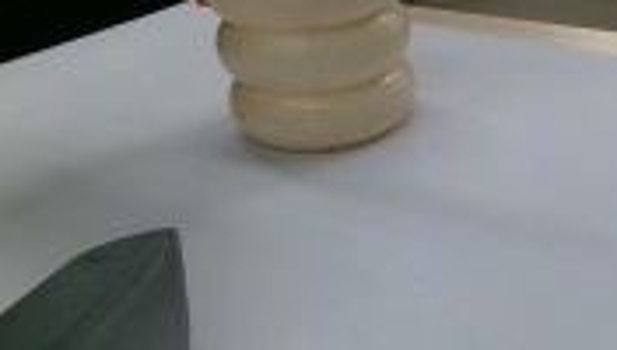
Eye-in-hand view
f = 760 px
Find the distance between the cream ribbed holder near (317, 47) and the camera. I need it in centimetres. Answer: Approx. 37.5 centimetres.
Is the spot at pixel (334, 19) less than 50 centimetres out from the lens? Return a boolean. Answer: True
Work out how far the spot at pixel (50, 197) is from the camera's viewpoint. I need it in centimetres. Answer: Approx. 40.9 centimetres.
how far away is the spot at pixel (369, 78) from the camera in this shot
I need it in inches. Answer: Approx. 15.4 inches.
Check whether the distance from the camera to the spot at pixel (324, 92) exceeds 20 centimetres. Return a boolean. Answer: True
